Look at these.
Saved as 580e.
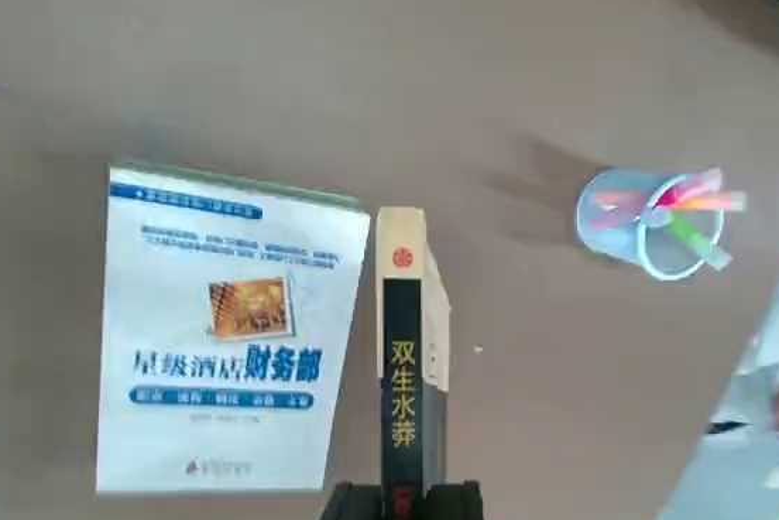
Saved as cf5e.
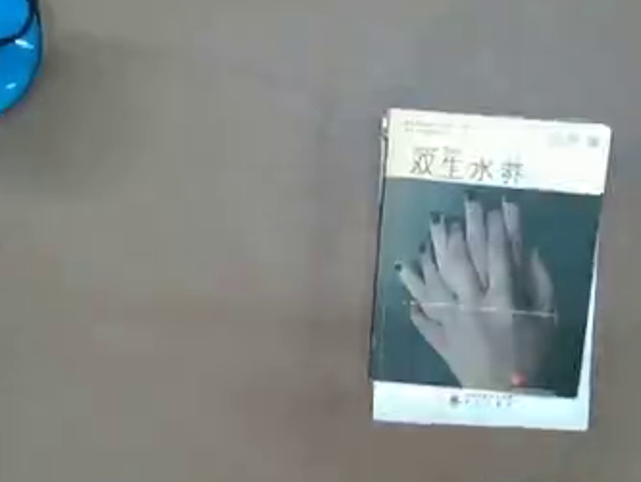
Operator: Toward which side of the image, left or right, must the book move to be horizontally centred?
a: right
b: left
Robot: b: left
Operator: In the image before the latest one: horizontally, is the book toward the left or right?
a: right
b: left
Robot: b: left
